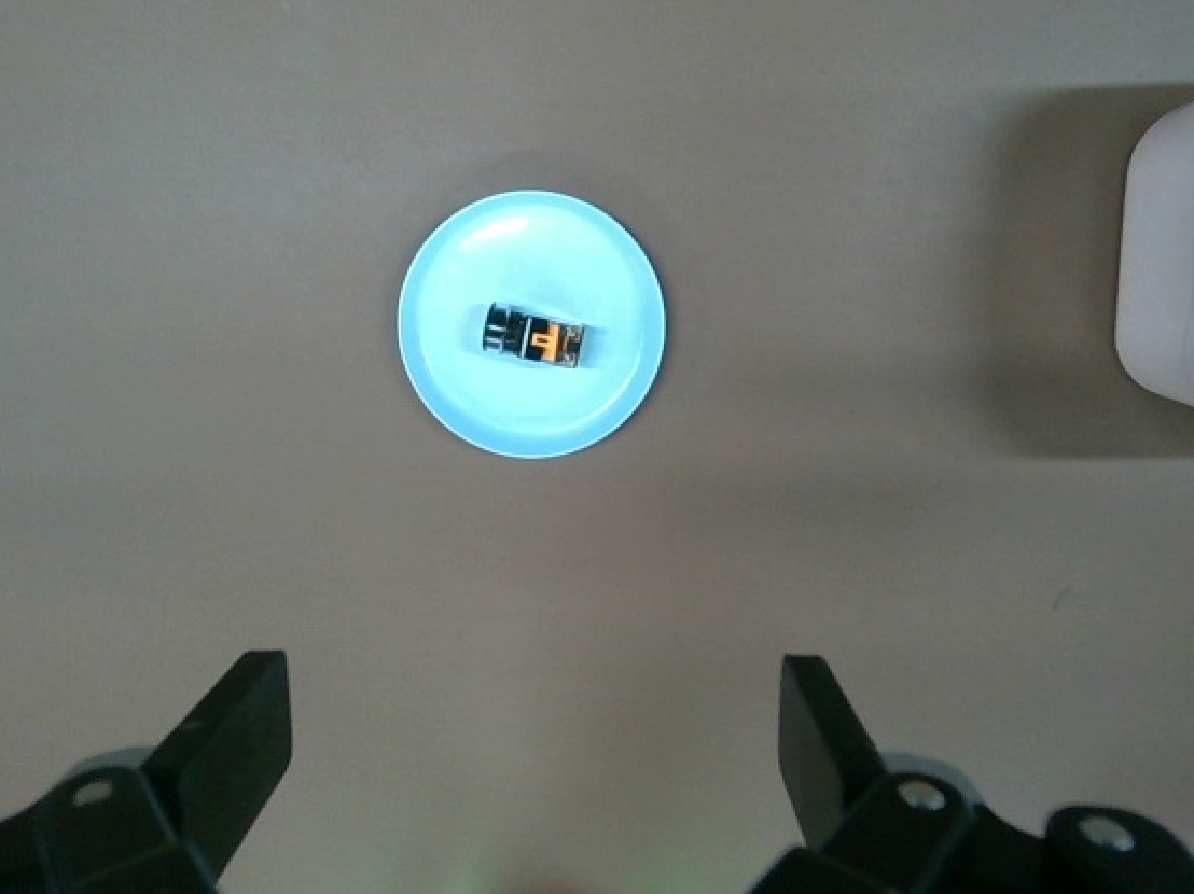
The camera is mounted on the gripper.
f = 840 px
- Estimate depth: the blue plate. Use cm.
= 60.6
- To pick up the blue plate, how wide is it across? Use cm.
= 18.7
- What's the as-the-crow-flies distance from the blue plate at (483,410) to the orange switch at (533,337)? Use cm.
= 7.7
